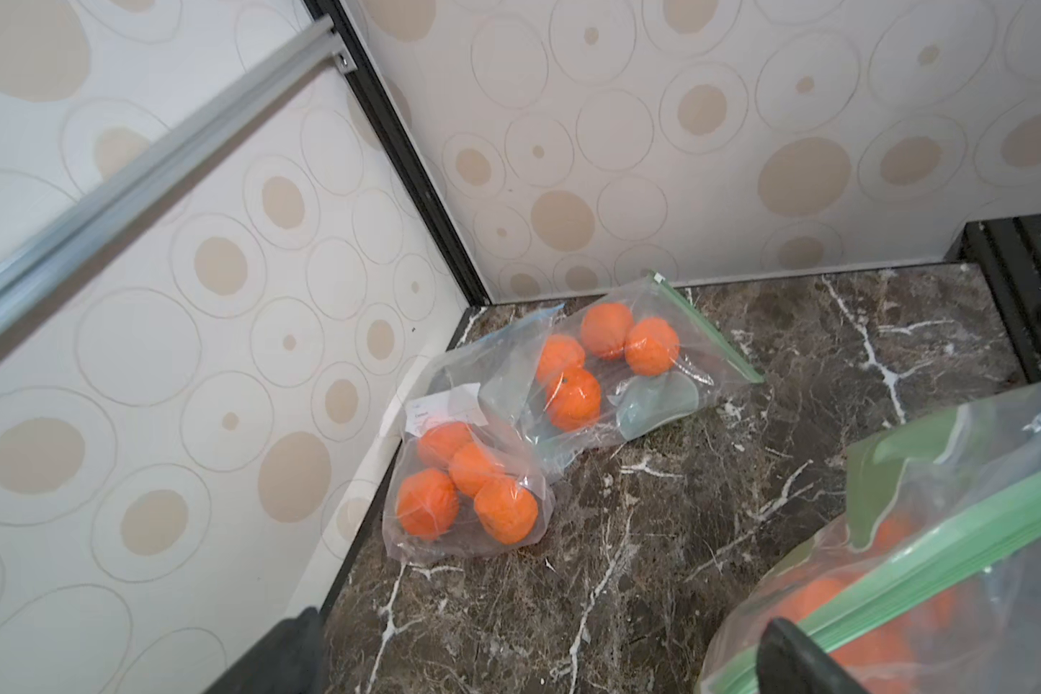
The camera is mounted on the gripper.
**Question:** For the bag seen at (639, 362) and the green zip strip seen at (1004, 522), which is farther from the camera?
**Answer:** The bag sits farther back.

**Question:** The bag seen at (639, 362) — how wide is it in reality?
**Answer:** 18.3cm or so.

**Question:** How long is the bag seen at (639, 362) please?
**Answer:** It's about 25.9cm long.

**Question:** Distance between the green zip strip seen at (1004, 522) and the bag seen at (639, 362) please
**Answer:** My estimate is 42.7cm.

